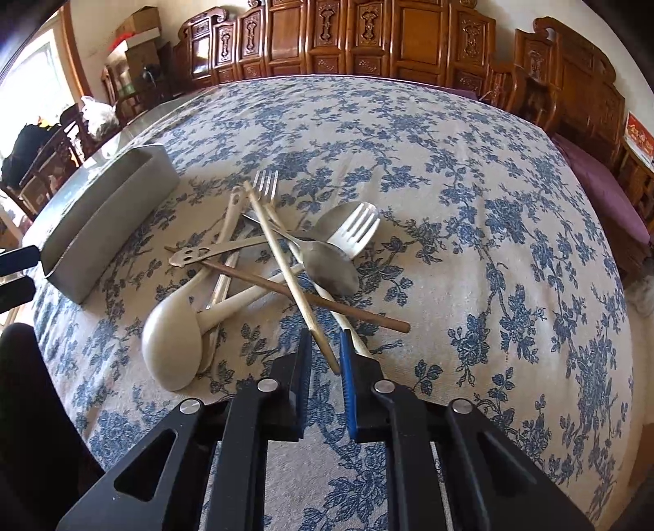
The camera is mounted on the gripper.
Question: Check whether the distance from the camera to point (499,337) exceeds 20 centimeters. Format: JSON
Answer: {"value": false}

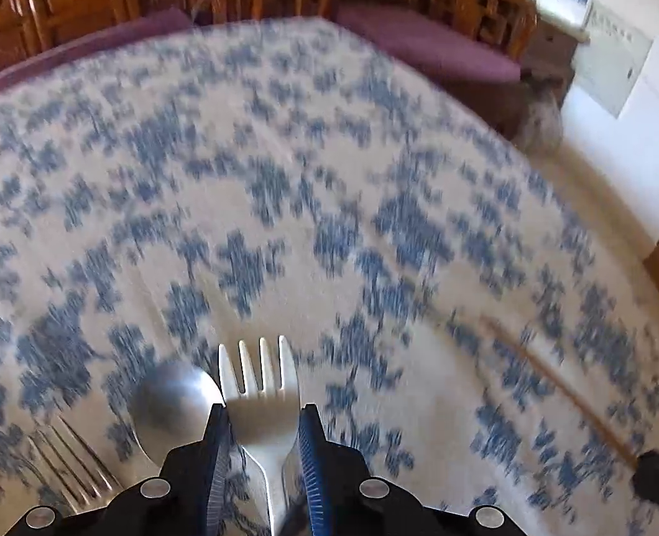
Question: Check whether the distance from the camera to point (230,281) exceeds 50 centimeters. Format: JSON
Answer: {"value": false}

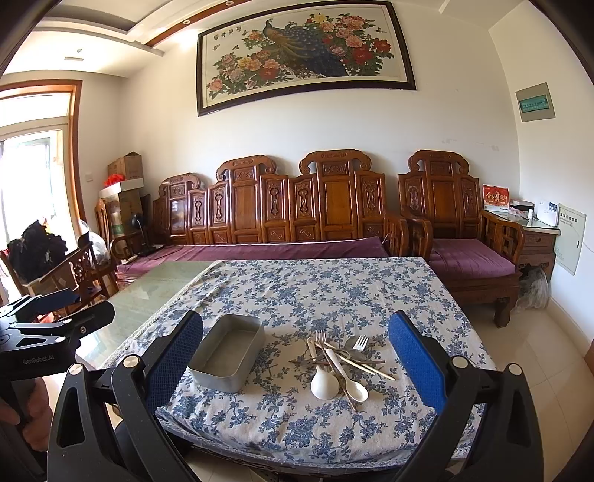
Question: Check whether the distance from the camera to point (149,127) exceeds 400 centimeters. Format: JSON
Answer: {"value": false}

